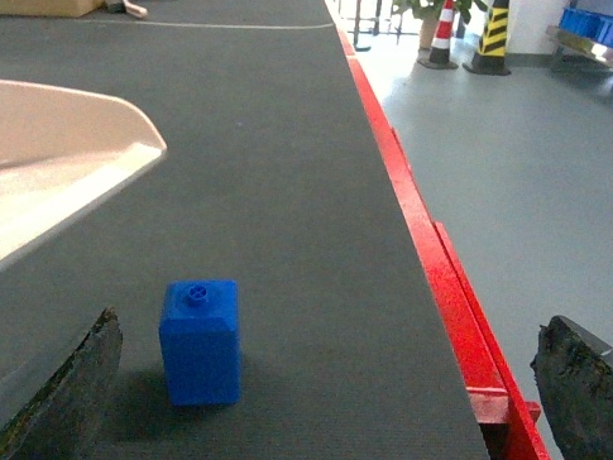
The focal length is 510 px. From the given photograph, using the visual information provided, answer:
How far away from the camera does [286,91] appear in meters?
0.906

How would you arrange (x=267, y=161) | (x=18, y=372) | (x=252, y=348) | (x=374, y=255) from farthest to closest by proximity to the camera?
(x=267, y=161) → (x=374, y=255) → (x=252, y=348) → (x=18, y=372)

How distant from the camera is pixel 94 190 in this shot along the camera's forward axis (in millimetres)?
245

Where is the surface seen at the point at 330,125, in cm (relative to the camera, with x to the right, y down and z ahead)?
(3.6, -16.2, 77.9)

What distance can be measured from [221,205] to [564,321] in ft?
1.577

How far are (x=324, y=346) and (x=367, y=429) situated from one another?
2.88 inches

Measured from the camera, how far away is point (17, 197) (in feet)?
0.961

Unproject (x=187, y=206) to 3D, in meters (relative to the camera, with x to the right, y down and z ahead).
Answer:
(-0.131, -0.026, 0.548)

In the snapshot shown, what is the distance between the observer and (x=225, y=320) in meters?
0.296

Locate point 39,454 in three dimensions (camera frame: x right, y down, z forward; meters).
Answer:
(-0.038, 0.032, 0.071)

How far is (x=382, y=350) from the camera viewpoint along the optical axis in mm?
380

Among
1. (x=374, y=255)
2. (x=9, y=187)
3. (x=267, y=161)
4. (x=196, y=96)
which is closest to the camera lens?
(x=9, y=187)

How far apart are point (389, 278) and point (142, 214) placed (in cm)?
26.6

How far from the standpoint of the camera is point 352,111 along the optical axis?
83.1cm

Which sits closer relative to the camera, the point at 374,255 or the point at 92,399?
the point at 92,399

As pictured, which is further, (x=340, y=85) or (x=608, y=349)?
(x=340, y=85)

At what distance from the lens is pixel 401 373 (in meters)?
0.363

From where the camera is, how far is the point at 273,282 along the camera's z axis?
442mm

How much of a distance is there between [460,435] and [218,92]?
72.2 centimetres

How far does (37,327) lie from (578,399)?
15.01 inches

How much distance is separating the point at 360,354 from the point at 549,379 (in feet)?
0.938

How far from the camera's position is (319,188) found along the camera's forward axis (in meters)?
0.601

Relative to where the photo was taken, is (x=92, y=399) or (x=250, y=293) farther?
(x=250, y=293)
